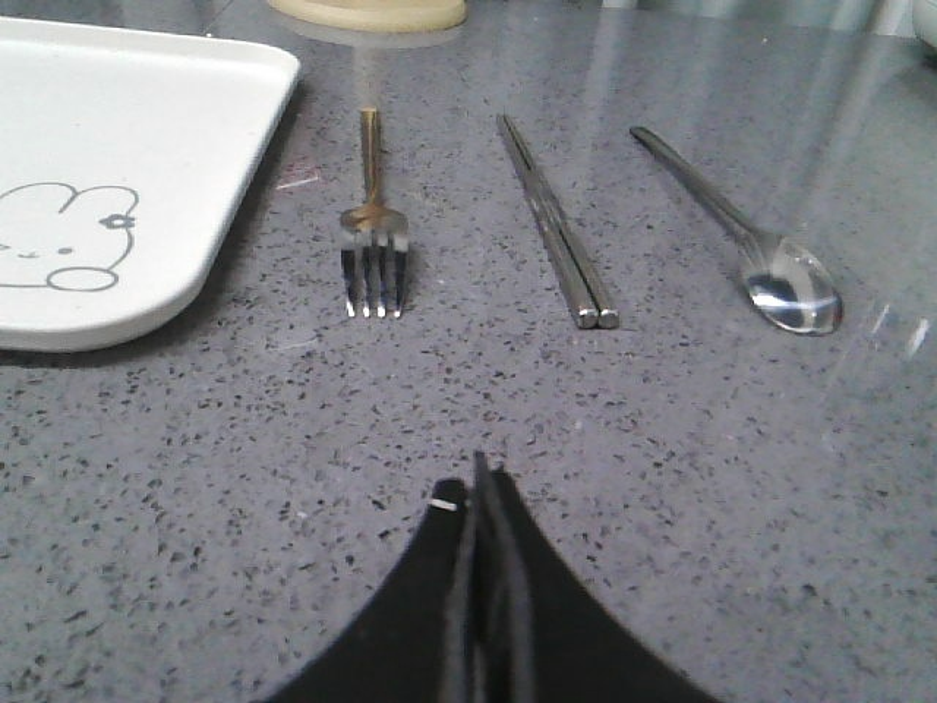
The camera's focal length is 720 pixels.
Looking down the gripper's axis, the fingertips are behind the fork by 0.141 m.
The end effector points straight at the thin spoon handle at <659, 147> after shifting 0.094 m right and 0.031 m up.
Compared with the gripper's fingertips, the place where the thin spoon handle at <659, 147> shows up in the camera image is higher.
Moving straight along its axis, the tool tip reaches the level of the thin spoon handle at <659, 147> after 0.279 m.
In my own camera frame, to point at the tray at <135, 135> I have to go up.
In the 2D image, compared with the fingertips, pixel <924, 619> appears lower.
